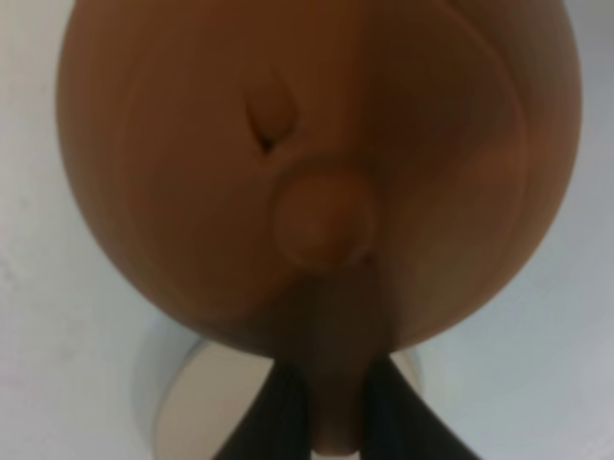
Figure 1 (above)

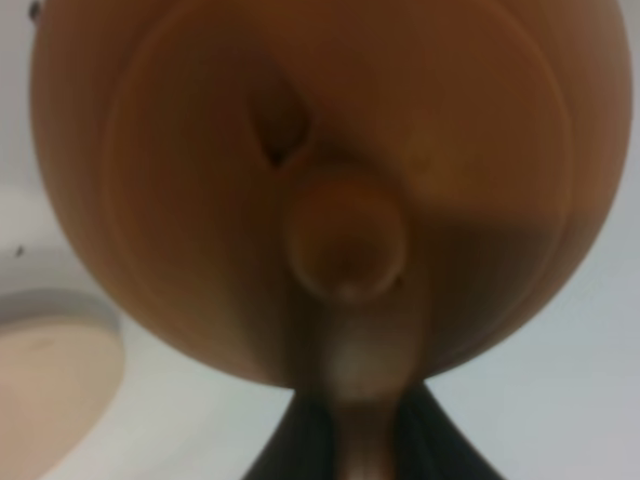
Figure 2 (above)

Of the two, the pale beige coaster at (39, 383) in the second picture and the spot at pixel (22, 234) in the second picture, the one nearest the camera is the spot at pixel (22, 234) in the second picture.
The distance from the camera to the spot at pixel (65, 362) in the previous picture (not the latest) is 21.6cm.
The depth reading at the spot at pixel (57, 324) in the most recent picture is 19.5cm.
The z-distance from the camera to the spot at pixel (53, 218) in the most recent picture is 16.7cm.
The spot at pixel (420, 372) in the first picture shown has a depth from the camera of 25.3cm.
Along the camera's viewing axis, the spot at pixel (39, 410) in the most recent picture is 22.1cm out.
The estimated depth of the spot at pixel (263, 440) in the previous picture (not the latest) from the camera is 8.4cm.
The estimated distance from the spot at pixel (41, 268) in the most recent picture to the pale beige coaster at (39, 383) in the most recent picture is 5.2cm.
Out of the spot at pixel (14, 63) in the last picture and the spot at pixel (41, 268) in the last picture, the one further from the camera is the spot at pixel (41, 268) in the last picture.
